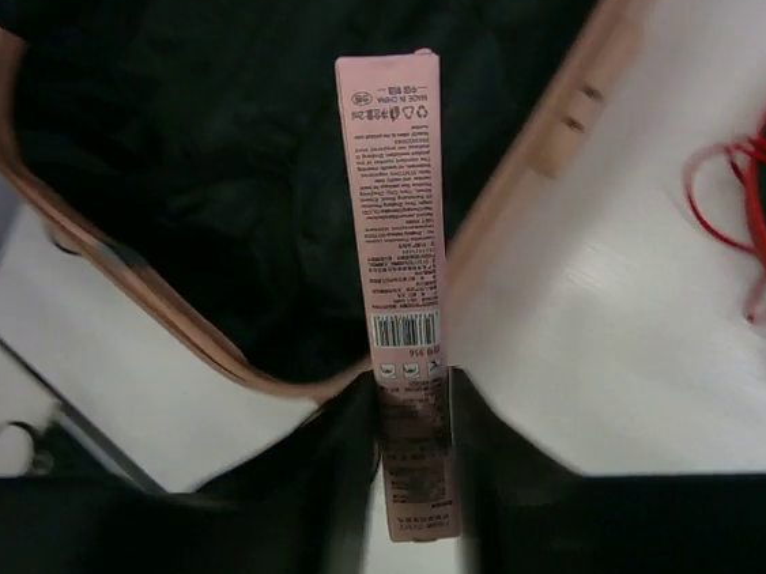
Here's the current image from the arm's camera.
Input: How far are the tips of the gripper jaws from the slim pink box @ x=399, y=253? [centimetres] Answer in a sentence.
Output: It's 4.1 centimeters.
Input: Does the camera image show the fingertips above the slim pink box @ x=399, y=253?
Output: No.
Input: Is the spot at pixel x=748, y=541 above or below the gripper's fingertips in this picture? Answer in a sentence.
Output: In the picture, the spot at pixel x=748, y=541 is below the gripper's fingertips.
